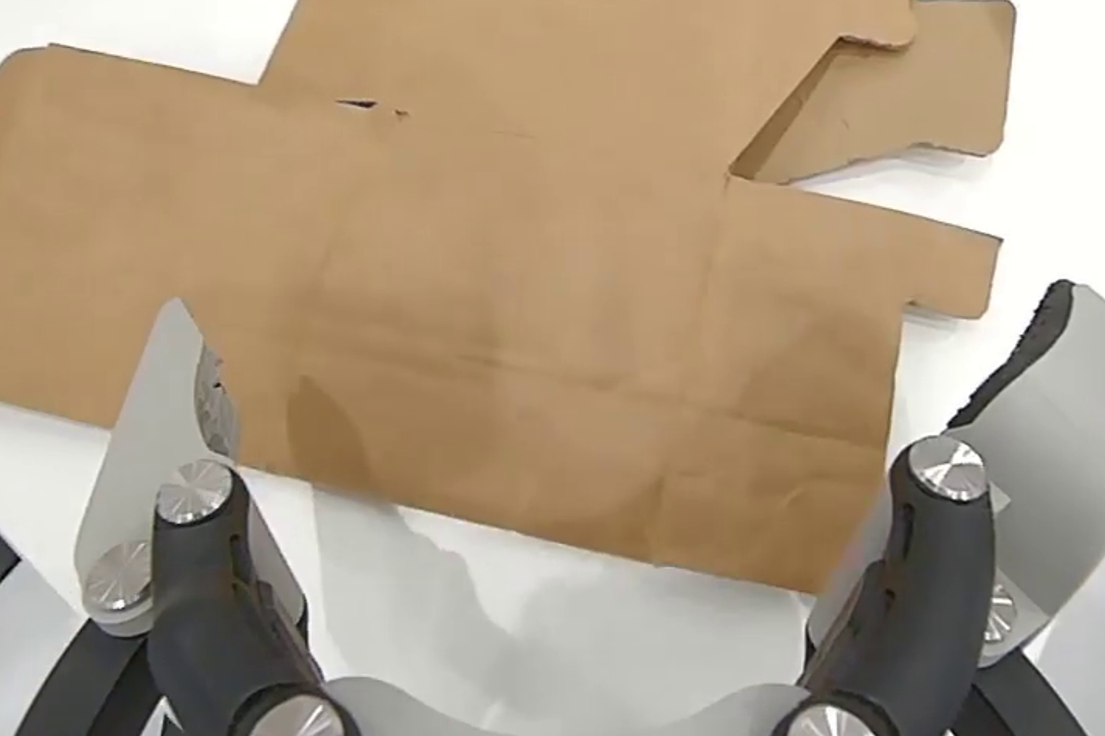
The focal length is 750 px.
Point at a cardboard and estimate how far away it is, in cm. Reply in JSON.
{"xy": [492, 256], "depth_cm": 15.9}
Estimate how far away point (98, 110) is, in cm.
17.8
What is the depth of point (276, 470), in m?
0.146
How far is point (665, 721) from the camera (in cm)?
12.6
